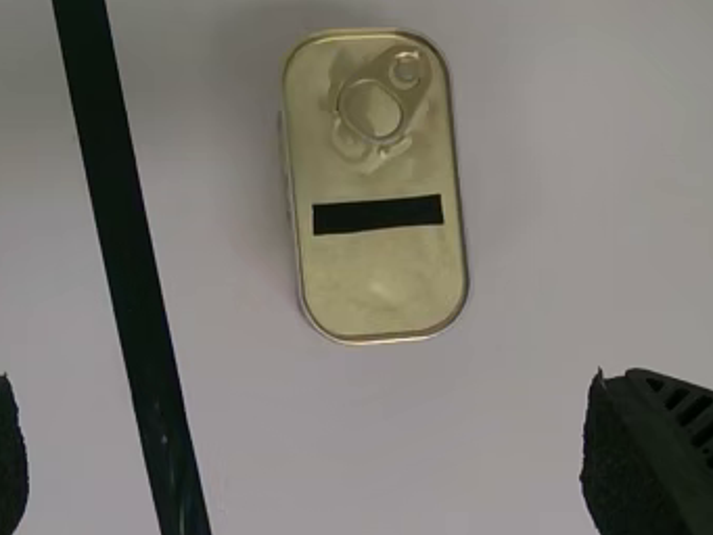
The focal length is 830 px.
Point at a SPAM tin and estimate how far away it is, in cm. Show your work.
Location: (383, 283)
Opposite edges: (359, 30), (387, 342)
Apparent span = √((387 − 359)² + (342 − 30)²) = 313 px
True span ≈ 10.1 cm
Depth = focal length × true span ÷ apparent span = 830 × 10.1 ÷ 313 = 26.8 cm
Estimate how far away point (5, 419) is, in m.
0.11
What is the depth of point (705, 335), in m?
0.33
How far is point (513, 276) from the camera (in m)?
0.32
